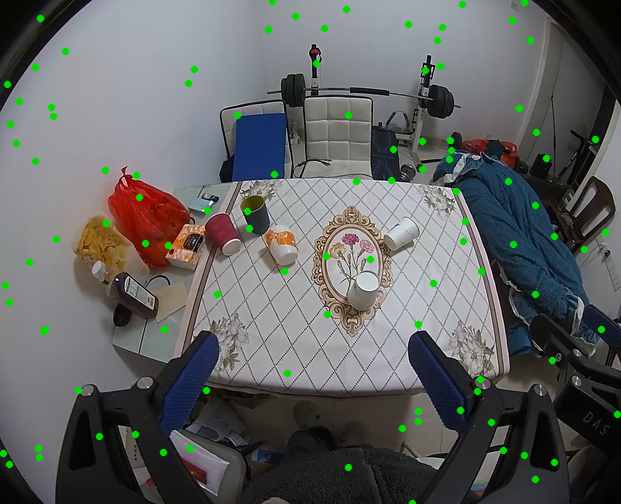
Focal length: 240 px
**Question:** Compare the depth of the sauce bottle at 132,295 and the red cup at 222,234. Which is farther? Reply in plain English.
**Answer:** Farther: the red cup

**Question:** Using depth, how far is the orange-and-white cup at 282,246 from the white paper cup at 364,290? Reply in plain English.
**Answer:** I'd say 238 millimeters.

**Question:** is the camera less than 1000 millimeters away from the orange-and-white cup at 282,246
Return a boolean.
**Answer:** True

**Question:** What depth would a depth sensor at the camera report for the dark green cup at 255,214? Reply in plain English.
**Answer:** 641 millimeters, roughly.

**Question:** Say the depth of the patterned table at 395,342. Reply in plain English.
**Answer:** It's 509 millimeters away.

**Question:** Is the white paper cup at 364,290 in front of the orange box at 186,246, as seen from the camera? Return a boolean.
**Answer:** True

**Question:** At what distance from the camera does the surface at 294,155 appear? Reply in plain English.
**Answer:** It's roughly 1646 millimeters from the lens.

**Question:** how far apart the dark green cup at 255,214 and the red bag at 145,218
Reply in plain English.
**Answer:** Roughly 356 millimeters in a straight line.

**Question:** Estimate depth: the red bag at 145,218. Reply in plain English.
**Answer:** Maybe 591 millimeters.

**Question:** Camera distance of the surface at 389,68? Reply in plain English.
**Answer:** It's 1564 millimeters away.

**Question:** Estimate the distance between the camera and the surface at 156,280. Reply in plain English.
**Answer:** Looks like 648 millimeters.

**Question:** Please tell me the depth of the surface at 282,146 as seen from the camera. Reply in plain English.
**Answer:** 1210 millimeters from the camera.

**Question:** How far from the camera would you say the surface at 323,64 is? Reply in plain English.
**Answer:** Roughly 1614 millimeters.

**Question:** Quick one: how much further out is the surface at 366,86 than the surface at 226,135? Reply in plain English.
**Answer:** 505 millimeters behind.

